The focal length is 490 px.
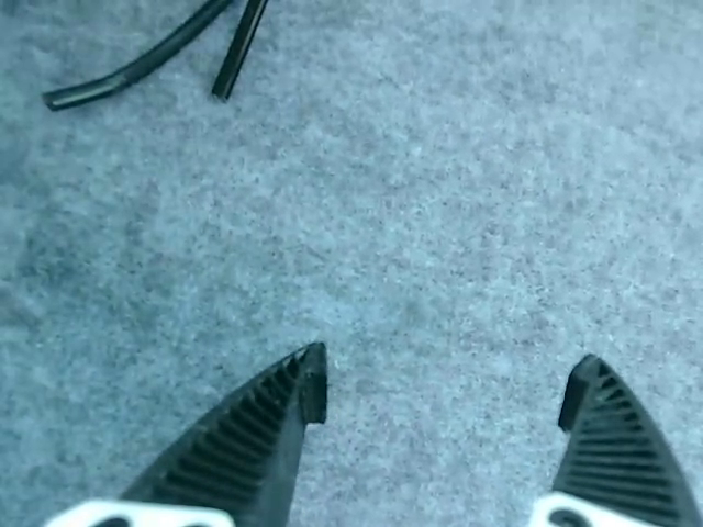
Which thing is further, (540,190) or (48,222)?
(540,190)

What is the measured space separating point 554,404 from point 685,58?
16.3 centimetres

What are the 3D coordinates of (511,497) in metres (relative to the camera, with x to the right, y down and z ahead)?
(0.044, 0.070, 0.150)

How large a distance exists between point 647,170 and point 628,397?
0.416ft

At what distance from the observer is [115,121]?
14.7 cm

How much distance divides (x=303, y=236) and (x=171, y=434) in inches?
2.59

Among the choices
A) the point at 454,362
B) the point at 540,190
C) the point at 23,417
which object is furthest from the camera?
the point at 540,190

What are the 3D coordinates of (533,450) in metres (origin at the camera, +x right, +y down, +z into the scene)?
(0.053, 0.058, 0.155)

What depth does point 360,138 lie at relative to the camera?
0.165 meters

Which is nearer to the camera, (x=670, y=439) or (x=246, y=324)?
(x=246, y=324)

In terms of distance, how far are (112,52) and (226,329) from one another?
9.2 centimetres

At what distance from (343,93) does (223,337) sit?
3.51 inches

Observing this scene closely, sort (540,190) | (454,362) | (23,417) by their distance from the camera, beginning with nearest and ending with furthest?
(23,417) → (454,362) → (540,190)

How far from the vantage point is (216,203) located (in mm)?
148

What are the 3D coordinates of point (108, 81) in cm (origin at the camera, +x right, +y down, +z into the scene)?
(-7.5, -5.4, 14.5)

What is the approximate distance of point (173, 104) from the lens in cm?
15.2

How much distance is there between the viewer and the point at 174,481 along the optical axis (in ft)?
0.271

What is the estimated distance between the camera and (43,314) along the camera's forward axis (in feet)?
0.428

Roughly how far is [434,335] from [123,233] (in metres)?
0.096

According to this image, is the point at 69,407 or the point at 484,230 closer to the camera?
the point at 69,407

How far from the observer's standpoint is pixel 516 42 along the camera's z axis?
0.628ft

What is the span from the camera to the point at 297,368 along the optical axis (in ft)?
0.377

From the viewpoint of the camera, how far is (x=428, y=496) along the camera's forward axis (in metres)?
0.144
